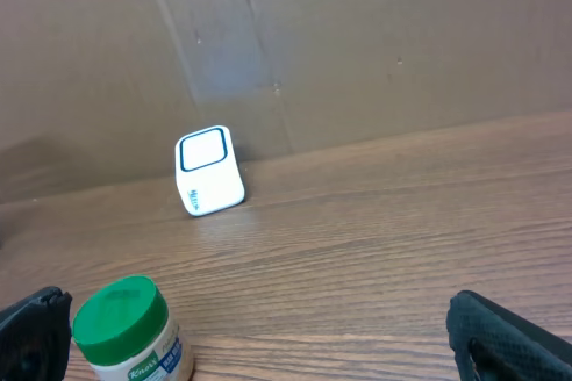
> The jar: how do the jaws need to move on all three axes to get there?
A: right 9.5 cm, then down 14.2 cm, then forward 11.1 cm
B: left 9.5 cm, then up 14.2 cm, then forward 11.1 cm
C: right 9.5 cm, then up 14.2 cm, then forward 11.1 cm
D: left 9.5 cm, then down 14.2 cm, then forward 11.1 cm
D
